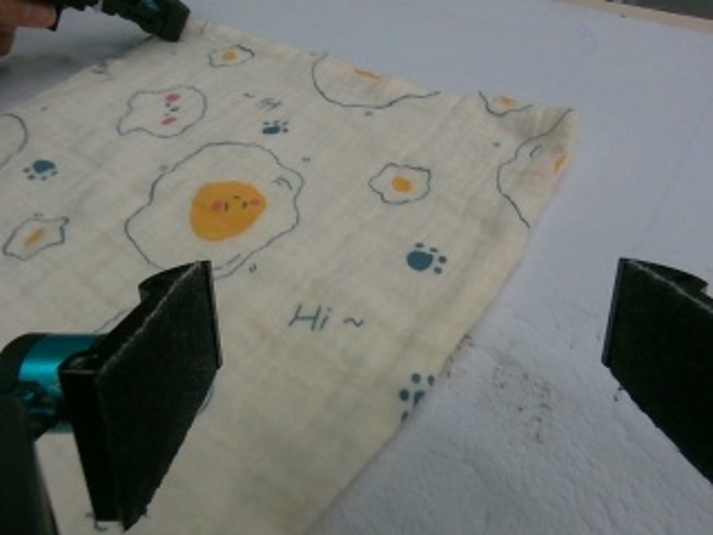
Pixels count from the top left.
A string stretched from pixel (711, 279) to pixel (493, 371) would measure 93 mm.
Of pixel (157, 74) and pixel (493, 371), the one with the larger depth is pixel (157, 74).
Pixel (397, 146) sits 243 mm from the camera.
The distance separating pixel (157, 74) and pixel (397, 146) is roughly 175 mm.
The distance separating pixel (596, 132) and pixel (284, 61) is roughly 192 mm.
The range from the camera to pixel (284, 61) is 311 mm.
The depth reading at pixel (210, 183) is 231 mm.
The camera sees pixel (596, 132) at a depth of 239 mm.
